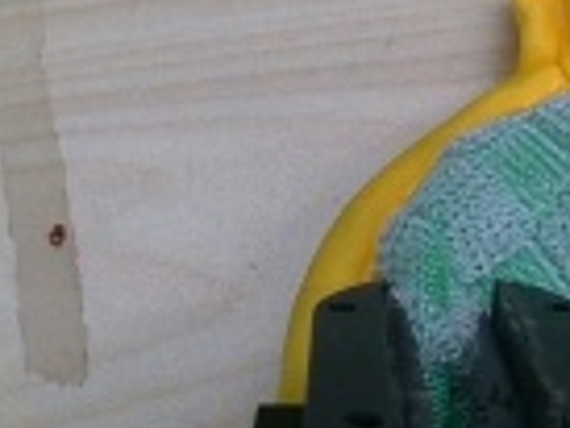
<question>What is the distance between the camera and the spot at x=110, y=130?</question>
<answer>Somewhere near 14.9 centimetres.</answer>
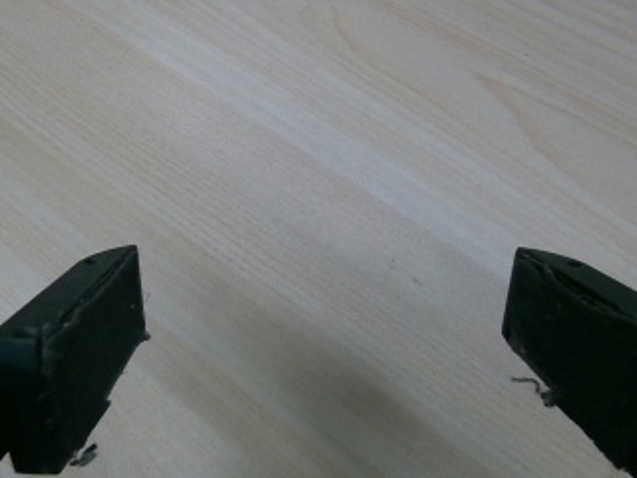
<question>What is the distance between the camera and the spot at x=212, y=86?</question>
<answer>Somewhere near 17.0 centimetres.</answer>
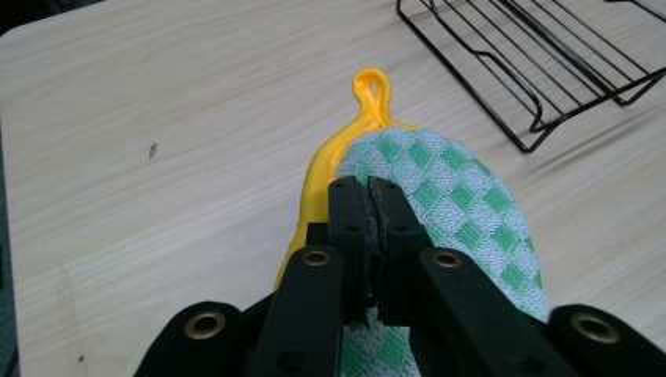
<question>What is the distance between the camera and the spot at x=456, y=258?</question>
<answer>Somewhere near 7.4 centimetres.</answer>
